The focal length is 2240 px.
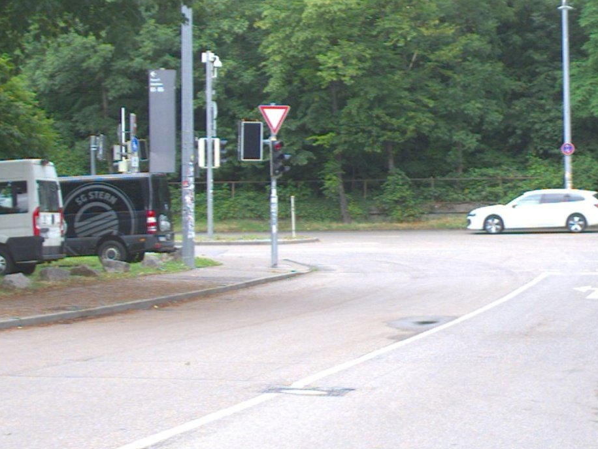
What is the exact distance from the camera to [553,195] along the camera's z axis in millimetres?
77257

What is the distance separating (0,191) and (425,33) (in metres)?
34.2

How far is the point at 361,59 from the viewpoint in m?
78.9

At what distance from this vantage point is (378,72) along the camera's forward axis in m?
78.5

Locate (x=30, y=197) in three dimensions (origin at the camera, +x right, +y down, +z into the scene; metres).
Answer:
(-5.56, -0.56, 46.46)

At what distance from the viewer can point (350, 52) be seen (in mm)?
78428

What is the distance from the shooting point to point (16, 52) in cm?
4365

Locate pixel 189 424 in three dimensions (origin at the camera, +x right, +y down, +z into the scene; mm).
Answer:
(-850, 1534, 17309)

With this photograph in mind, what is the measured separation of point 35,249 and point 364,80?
32.4 meters

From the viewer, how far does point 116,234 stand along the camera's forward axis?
56.0m

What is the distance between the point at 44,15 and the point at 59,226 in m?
7.27

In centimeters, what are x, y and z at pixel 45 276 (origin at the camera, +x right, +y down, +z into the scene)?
(-481, 97, 4247)

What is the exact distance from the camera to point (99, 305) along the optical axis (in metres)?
37.7

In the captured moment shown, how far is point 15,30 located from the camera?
137ft

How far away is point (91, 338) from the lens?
29.6 meters
